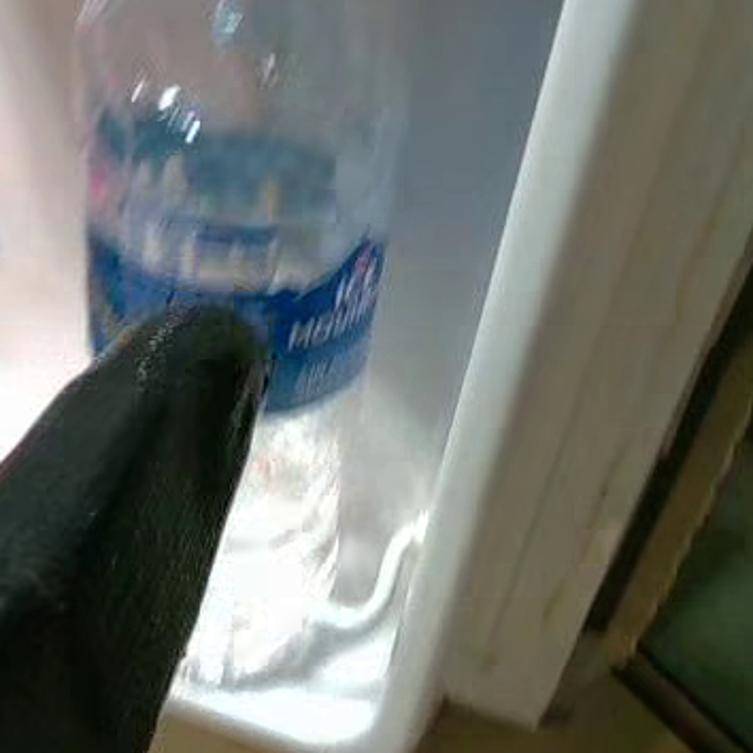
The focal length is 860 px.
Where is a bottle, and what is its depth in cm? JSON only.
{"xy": [228, 269], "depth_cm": 16.4}
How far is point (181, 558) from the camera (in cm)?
7.8
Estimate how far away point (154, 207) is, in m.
0.160
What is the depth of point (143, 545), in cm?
6.9
